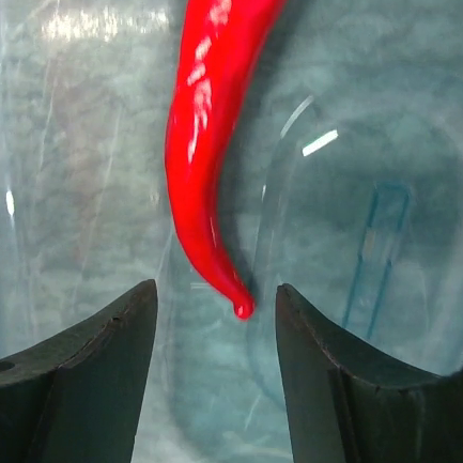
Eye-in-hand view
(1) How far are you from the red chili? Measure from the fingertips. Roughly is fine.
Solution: 4 inches
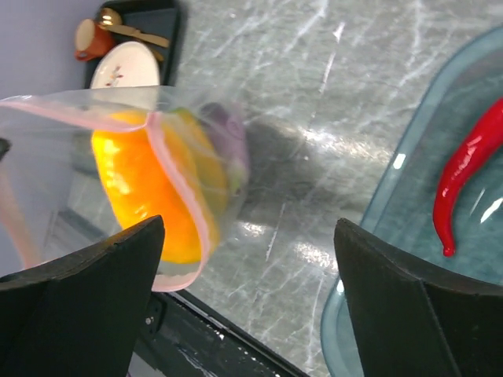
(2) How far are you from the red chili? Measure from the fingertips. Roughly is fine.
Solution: 10 inches
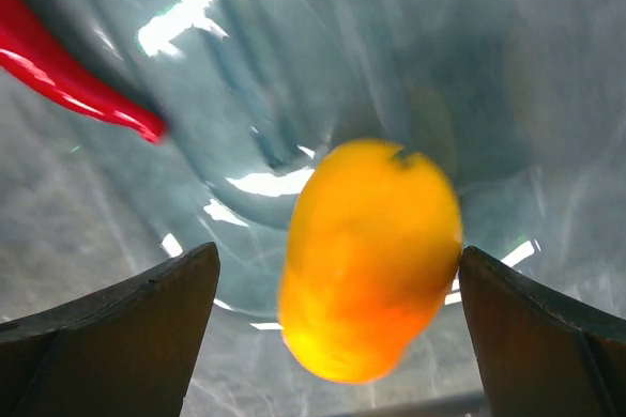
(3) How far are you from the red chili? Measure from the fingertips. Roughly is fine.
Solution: 5 inches
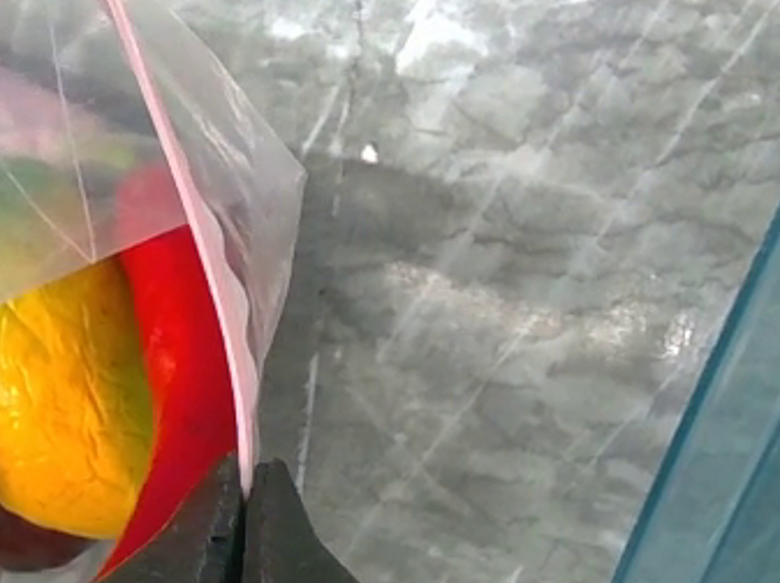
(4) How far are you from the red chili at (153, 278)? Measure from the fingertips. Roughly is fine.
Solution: 4 inches
